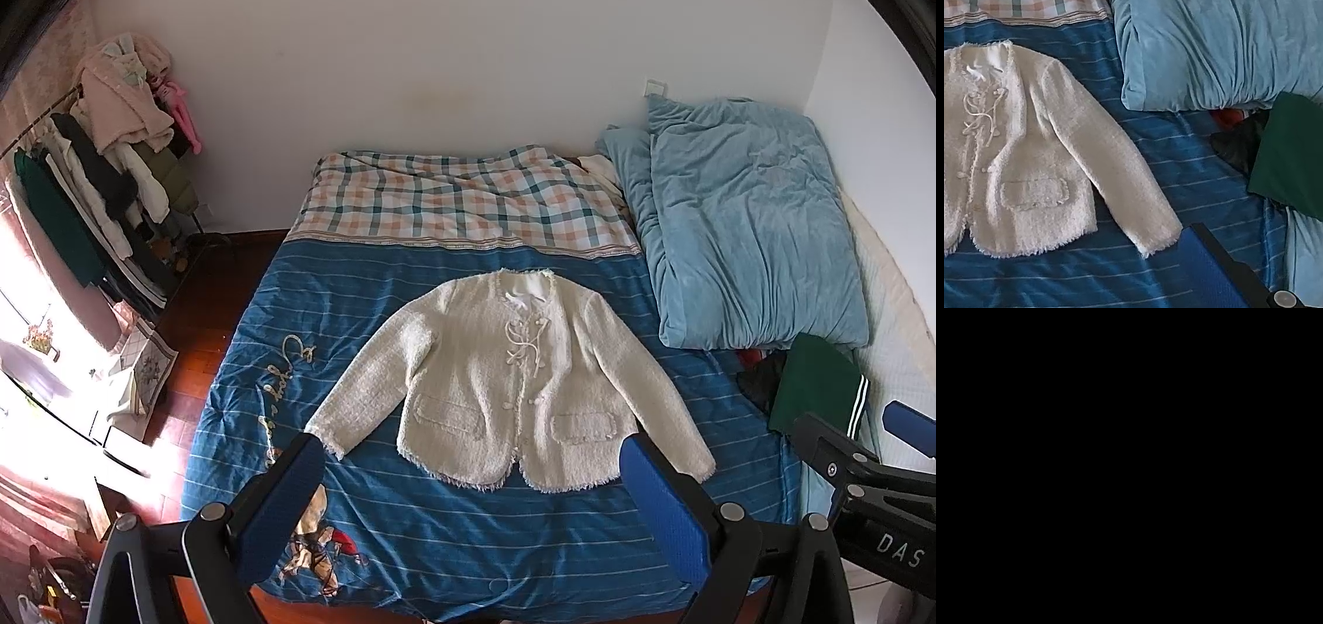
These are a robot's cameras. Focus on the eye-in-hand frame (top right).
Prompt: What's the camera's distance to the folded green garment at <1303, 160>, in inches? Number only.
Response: 31.9

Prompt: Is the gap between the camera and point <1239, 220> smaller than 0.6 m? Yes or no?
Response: No.

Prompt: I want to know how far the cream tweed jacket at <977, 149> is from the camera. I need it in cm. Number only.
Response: 71.2

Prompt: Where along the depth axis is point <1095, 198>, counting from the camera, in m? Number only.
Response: 0.755

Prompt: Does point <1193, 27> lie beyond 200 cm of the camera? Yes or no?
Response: No.

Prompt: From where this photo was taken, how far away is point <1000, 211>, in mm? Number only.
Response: 664

